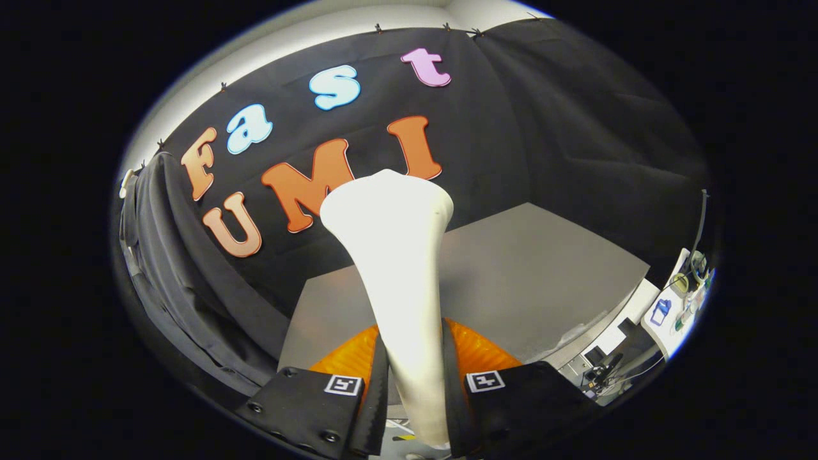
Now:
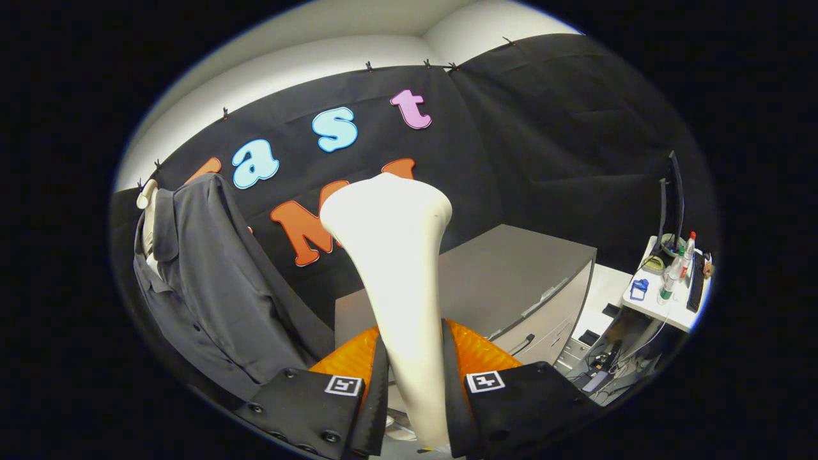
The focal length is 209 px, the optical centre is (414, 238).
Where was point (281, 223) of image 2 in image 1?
[272, 186]
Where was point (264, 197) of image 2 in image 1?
[255, 160]
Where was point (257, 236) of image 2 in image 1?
[246, 202]
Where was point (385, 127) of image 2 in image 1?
[393, 83]
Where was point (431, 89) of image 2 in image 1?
[451, 49]
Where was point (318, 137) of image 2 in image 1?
[315, 95]
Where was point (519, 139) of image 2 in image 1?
[553, 108]
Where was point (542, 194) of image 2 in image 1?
[576, 173]
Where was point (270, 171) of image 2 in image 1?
[262, 134]
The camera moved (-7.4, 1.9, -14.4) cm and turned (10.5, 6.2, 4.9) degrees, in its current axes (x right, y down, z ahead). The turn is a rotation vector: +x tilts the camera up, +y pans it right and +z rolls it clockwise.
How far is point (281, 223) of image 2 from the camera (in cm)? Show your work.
Same point in image 1: (272, 186)
Lens distortion: too large to triangulate
Depth ≈ 78.8 cm
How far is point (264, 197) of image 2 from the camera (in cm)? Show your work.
Same point in image 1: (255, 160)
Lens distortion: too large to triangulate
Depth ≈ 73.2 cm
